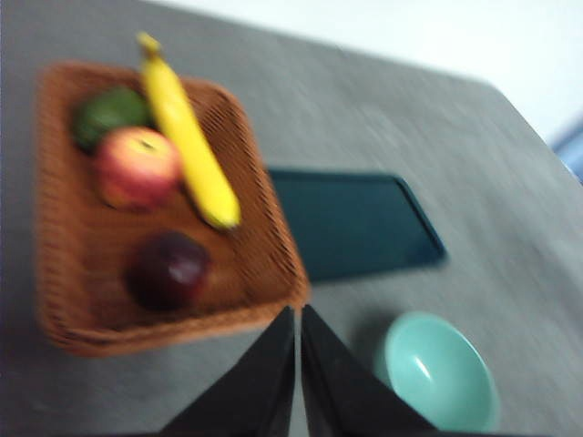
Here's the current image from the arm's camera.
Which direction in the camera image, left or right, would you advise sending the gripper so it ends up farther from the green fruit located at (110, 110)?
right
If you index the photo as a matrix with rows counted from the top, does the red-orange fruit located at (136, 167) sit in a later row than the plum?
no
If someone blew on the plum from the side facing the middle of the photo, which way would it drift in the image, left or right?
left
